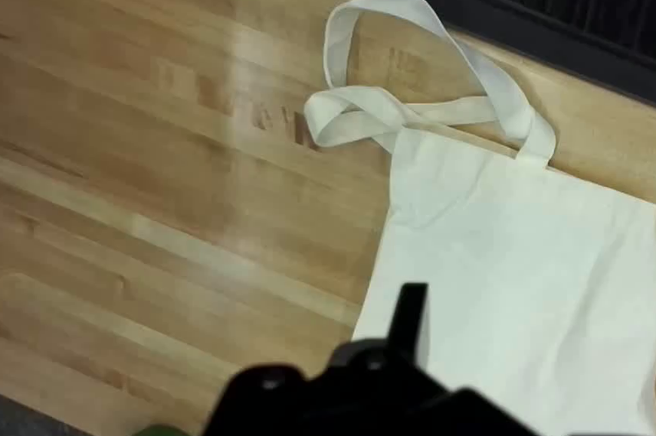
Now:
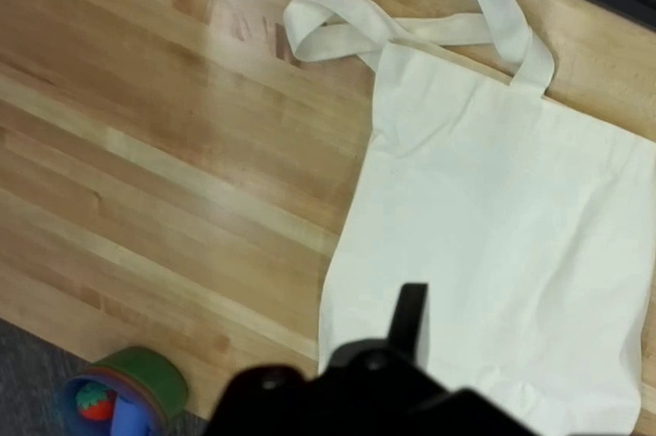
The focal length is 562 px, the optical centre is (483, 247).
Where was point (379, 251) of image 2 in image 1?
hidden
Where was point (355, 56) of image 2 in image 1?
[370, 138]
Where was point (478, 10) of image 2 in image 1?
[483, 93]
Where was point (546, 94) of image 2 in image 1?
[549, 164]
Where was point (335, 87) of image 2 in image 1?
[351, 167]
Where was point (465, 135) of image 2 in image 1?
[476, 206]
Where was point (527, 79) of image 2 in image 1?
[532, 153]
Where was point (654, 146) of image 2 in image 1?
[653, 207]
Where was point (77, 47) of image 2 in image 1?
[107, 143]
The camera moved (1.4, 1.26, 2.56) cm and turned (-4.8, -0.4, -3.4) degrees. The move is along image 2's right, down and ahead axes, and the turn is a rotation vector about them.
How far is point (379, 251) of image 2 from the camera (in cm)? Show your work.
Match in image 1: hidden, so can't triangulate
Estimated depth ≈ 45.1 cm
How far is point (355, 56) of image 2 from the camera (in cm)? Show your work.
Match in image 1: (370, 138)
Lens distortion: small
With the camera's turn undone = (370, 138) rotated by (4.8, 0.4, 3.4) degrees = (380, 82)
Parallax in y = 82 - 56 = 26 px
Pixels from centre = 82 - 247 = -165 px
Depth = (focal length × move down - pixels from centre × move ahead) / parallax = (562 × 1.26 - (-165) × 2.56) / 26 = (708.12 - (-422.4)) / 26 = 1130.52 / 26 = 43.5 cm
